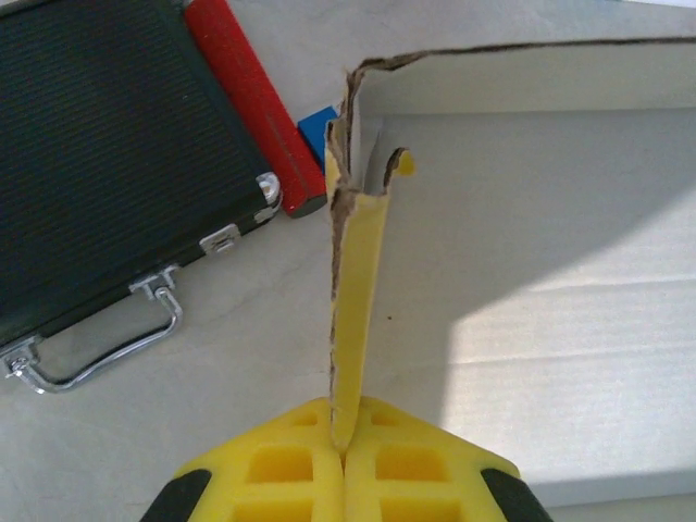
Could you work out how far sideways the hand must move to line up with the black rectangular case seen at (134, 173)? [mm] Answer: 130 millimetres to the left.
For the fingers to point straight at the red tube, how much horizontal and vertical travel is needed? [mm] Answer: 90 millimetres to the left; 80 millimetres up.
Say whether the small blue block is left of the gripper. Reply YES or NO. Answer: YES.
Determine how far the end effector tips are from the metal handle. [mm] Answer: 267 millimetres.
